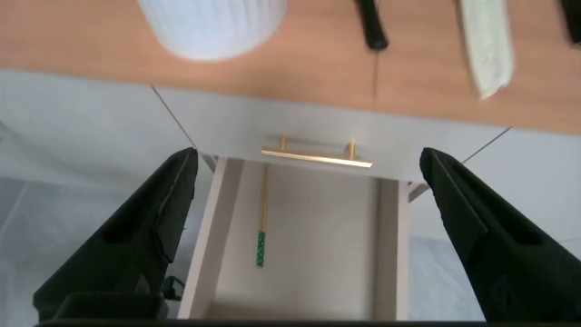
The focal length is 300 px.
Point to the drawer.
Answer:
(381, 245)

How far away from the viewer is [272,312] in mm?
554

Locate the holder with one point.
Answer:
(213,23)
